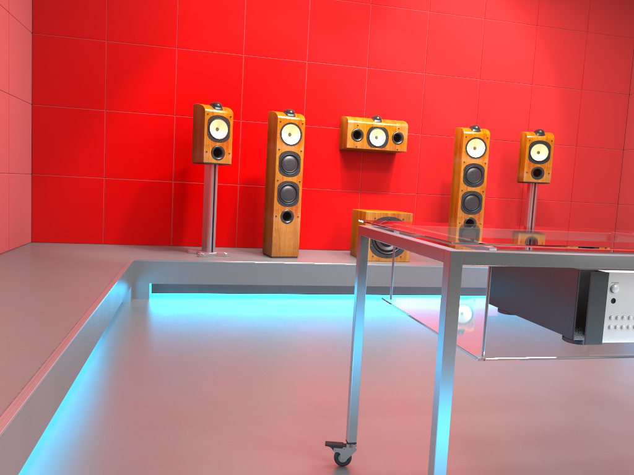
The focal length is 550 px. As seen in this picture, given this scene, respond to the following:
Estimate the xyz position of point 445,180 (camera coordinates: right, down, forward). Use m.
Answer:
(1.10, -0.49, 4.70)

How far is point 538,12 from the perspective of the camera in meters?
4.73

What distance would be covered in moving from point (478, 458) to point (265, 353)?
1149mm

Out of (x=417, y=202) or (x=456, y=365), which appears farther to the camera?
(x=417, y=202)

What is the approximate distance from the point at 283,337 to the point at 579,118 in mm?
3655

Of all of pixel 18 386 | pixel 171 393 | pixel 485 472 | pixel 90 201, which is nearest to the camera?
pixel 18 386

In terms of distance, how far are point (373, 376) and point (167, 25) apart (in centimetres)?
313

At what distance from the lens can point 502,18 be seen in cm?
466

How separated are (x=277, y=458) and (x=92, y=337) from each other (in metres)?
0.95

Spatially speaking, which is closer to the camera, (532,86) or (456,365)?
(456,365)

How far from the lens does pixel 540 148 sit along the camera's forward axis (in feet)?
14.0

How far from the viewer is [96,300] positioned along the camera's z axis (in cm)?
228

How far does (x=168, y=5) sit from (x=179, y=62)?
1.38ft

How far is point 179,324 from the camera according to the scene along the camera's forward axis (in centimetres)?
293

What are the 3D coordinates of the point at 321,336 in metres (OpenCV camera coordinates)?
(0.02, 0.51, 2.85)

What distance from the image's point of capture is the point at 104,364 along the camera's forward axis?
7.39ft

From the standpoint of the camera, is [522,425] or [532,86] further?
[532,86]

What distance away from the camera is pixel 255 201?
4.37 m

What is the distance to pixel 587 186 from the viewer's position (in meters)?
5.01

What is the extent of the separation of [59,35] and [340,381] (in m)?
3.31

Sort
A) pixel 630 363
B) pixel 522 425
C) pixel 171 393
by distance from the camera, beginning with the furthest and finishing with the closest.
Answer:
pixel 630 363 > pixel 171 393 > pixel 522 425

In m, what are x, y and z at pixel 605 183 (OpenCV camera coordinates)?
(2.65, -0.50, 5.05)

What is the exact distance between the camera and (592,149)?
16.3 ft
